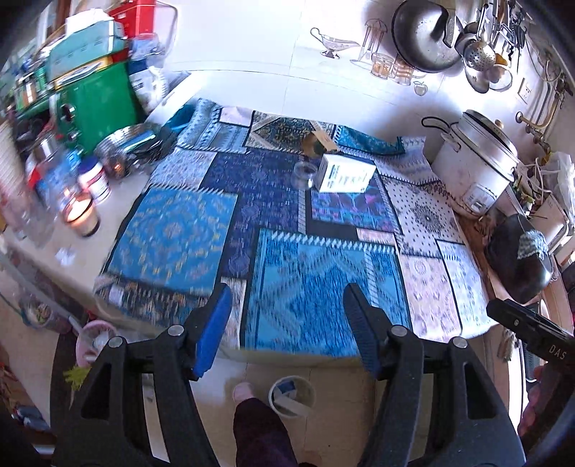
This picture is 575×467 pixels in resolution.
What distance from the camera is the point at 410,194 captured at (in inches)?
20.41

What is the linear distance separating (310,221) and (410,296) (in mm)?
222

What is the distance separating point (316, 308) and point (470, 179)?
519 mm

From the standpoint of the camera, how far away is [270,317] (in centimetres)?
27.3

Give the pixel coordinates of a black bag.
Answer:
[523, 263]

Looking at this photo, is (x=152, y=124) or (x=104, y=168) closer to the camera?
(x=104, y=168)

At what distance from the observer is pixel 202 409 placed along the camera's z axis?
67.3 cm

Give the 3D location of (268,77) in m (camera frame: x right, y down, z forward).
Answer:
(-0.055, -0.418, 0.489)

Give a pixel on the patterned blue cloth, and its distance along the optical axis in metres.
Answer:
(287, 226), 0.375 metres

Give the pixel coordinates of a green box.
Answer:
(93, 104)

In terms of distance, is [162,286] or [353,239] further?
[353,239]

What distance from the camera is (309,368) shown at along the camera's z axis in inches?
33.47

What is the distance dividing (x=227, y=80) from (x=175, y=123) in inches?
7.40

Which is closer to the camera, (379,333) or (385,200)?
(379,333)

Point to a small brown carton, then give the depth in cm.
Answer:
(320,143), 47.7 cm

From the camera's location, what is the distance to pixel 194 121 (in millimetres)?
465

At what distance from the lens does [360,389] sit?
0.797 metres

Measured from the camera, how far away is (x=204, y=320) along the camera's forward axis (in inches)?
3.17

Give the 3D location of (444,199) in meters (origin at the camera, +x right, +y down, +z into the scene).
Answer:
(0.443, -0.092, 0.510)

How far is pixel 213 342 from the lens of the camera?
3.19 inches

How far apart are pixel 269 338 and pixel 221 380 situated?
77.4cm

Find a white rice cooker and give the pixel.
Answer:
(474,169)

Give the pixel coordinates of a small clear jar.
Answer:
(303,172)
